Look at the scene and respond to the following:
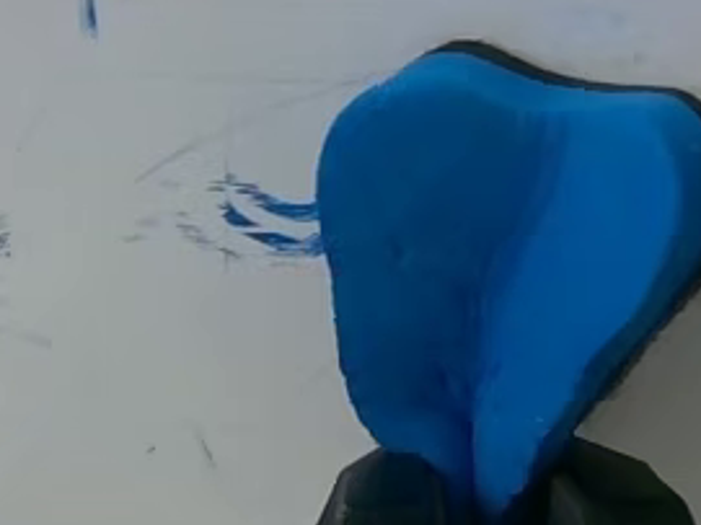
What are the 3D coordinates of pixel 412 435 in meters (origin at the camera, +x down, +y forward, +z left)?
(0.016, 0.090, -0.006)

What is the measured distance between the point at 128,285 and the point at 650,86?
60 millimetres

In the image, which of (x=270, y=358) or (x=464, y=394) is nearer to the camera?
(x=464, y=394)

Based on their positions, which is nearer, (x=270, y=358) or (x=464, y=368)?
(x=464, y=368)

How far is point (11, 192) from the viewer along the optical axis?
0.11 metres

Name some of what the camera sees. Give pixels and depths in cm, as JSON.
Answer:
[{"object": "blue eraser", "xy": [513, 270], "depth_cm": 8.7}]

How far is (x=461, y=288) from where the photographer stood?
0.09 meters

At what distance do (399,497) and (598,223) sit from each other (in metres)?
0.03

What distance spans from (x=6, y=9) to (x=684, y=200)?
0.07 meters

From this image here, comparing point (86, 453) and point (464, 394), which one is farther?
point (86, 453)

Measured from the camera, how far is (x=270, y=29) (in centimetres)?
9.5

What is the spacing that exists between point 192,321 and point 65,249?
0.053 feet

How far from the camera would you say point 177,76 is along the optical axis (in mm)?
100

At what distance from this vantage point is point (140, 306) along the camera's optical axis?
0.381ft

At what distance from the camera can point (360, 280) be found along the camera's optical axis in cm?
8.9

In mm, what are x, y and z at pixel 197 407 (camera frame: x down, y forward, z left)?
(18, 122, 18)

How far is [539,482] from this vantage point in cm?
8.6

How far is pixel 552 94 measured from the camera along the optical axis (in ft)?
0.28
